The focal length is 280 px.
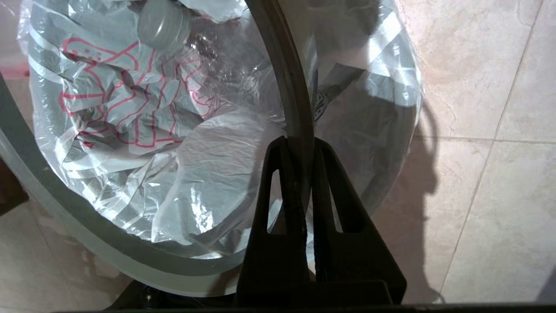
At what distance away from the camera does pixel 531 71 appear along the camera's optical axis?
38.5cm

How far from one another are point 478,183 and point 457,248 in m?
0.14

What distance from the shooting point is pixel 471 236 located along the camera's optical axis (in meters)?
0.51

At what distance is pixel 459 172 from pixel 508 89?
5.51 inches

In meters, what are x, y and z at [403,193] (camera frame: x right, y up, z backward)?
(0.219, -0.063, -0.496)

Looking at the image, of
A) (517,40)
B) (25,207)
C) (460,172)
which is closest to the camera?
(517,40)

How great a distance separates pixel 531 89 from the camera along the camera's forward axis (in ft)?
1.29

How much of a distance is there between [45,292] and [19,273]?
3.34 inches

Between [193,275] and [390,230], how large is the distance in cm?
43.9

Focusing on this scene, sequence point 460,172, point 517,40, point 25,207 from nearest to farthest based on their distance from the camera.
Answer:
point 517,40, point 460,172, point 25,207

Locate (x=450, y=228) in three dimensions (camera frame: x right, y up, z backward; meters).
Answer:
(0.311, -0.130, -0.512)

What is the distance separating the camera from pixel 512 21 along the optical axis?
36.4cm

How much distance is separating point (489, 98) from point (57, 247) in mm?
928

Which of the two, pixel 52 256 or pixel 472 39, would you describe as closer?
pixel 472 39

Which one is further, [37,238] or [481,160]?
[37,238]

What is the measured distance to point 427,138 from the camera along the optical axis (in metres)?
0.45

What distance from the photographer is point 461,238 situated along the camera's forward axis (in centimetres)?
51.7

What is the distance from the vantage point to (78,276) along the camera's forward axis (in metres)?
0.71

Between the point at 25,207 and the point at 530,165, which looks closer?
the point at 530,165

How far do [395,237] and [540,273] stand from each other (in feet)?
0.90

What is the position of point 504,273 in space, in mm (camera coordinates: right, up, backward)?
(431, -222, -538)

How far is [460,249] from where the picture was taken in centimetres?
52.8

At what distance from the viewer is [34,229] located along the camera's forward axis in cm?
65.8
